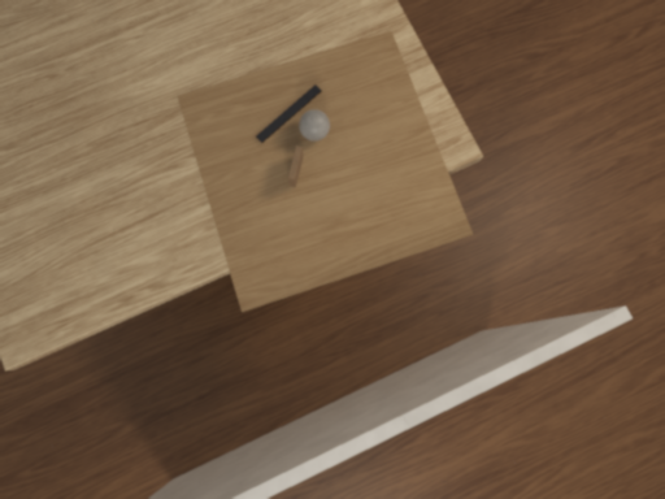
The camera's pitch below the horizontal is 78°.
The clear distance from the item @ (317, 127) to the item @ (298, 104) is 3 centimetres.
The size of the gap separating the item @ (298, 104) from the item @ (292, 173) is 6 centimetres.
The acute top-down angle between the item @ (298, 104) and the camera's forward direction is 46°.
